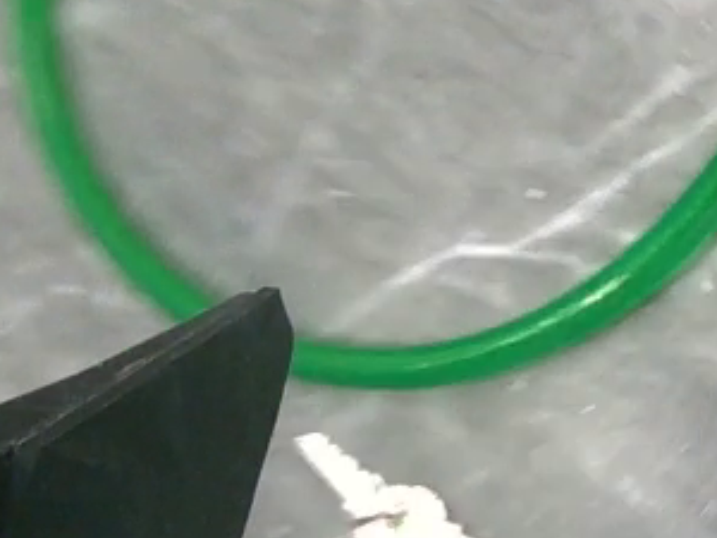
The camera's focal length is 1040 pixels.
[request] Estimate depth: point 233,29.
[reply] 32.7 centimetres
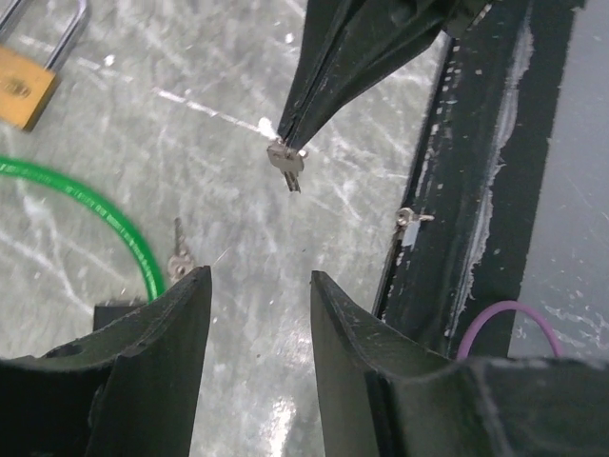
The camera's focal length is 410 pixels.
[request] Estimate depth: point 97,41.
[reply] 29.6 centimetres
